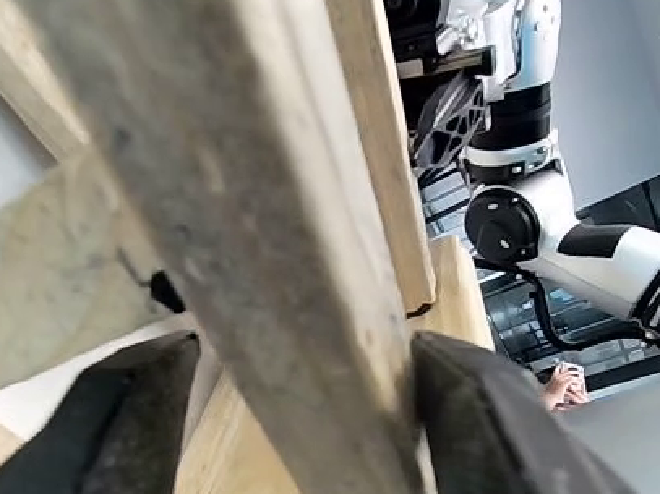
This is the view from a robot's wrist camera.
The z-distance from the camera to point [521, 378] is 3 inches.
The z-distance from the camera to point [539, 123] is 15 inches.
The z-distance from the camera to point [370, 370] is 3 inches.
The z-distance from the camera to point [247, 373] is 3 inches.
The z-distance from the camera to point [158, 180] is 2 inches.
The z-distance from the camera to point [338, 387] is 3 inches.
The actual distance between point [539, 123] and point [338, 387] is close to 14 inches.
